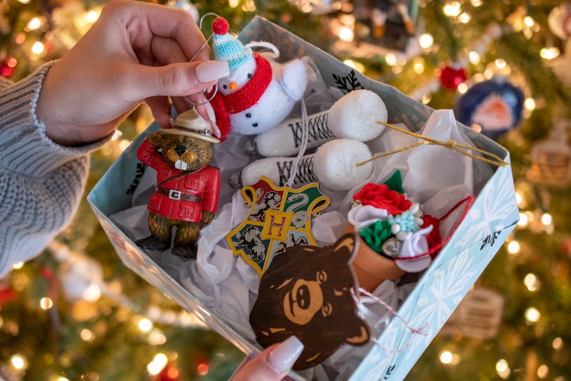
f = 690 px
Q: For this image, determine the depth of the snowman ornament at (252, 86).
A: Approximately 45.9 cm.
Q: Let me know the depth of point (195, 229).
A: Approximately 46.4 cm.
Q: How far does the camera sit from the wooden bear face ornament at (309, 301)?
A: Approximately 40.2 cm.
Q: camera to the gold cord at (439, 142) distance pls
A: Approximately 41.3 cm.
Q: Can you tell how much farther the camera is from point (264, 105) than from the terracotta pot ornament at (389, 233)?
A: Approximately 7.1 cm.
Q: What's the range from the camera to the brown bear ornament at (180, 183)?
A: Approximately 45.1 cm.
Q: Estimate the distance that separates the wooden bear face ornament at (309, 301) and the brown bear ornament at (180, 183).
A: Approximately 11.9 cm.
